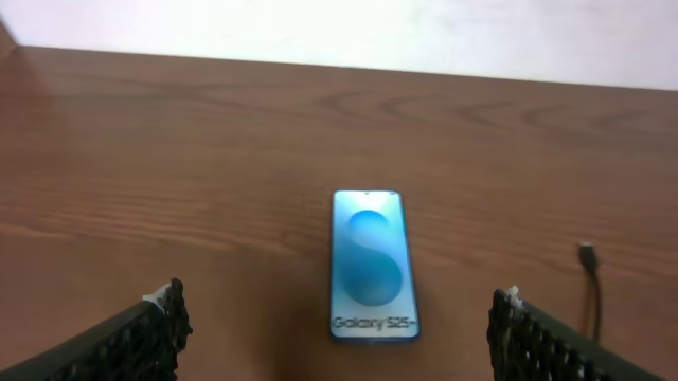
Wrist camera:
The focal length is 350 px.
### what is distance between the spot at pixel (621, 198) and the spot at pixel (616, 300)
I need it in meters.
0.143 m

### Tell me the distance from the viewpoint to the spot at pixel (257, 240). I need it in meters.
0.339 m

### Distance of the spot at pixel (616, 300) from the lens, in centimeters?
31.2 cm

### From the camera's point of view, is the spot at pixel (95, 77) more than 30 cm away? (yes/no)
Yes

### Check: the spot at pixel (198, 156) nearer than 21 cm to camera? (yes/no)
No

